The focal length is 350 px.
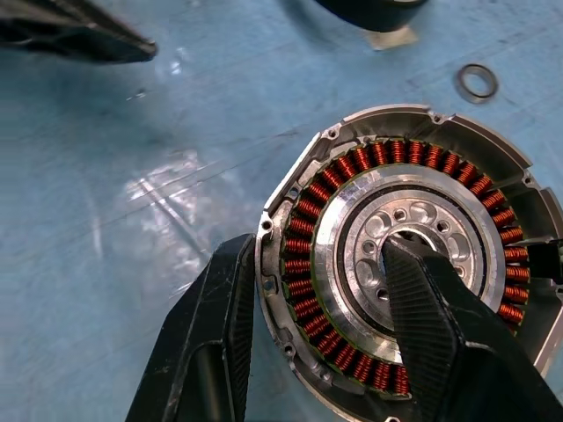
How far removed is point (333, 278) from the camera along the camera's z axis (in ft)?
0.342

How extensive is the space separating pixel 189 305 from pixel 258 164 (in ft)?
0.262

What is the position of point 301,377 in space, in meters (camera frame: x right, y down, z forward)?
(0.006, 0.047, 0.100)

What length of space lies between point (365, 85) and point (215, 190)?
0.278ft

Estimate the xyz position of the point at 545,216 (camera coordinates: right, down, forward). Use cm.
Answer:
(8.4, 0.1, 10.8)

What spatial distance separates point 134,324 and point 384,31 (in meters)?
0.166

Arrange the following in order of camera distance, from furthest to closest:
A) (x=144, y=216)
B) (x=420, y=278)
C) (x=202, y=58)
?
(x=202, y=58) > (x=144, y=216) > (x=420, y=278)

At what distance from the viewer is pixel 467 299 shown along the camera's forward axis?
0.068m

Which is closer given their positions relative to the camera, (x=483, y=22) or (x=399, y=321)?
(x=399, y=321)

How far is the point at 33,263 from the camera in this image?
0.118m

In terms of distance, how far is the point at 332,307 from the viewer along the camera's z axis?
10.3 cm

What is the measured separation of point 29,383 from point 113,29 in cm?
11.2

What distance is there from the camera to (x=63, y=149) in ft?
0.426

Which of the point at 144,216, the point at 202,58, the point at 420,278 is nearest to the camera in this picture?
the point at 420,278

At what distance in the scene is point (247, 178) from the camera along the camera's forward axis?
13.7 centimetres

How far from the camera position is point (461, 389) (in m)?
0.063

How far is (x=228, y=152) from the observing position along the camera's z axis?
139 mm

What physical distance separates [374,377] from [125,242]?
94 millimetres

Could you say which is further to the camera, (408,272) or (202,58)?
(202,58)

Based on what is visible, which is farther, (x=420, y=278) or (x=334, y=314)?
(x=334, y=314)

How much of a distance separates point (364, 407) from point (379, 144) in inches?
3.14

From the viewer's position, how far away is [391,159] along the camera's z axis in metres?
0.114

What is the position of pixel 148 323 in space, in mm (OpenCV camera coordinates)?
(-45, 37, 118)
